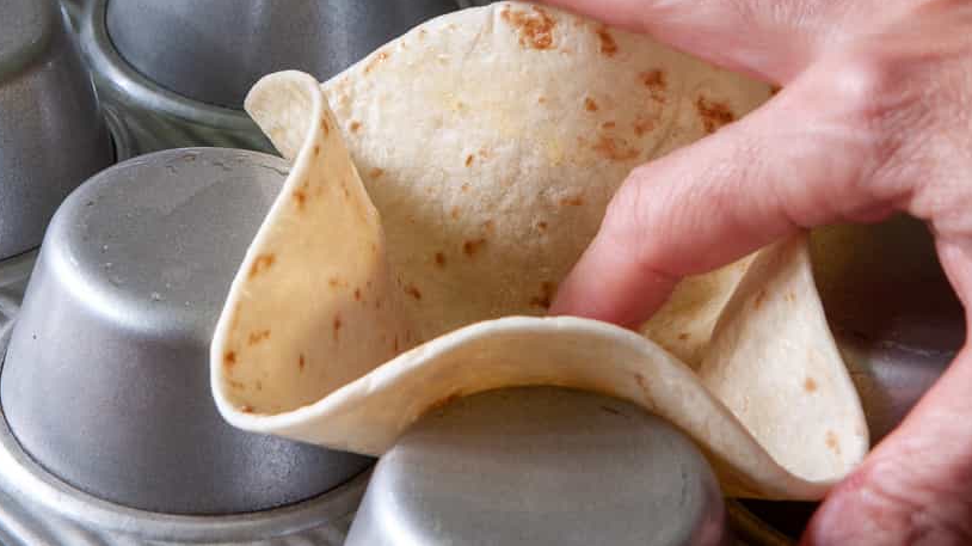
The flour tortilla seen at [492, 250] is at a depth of 60.0 cm.
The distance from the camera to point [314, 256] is 55.3 cm.
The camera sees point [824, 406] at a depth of 54.6 cm.
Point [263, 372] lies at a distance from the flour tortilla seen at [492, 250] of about 7.1 cm.
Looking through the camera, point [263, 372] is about 54.2 cm away.
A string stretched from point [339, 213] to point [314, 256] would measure 1.1 cm.
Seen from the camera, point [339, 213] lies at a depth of 56.1 cm.
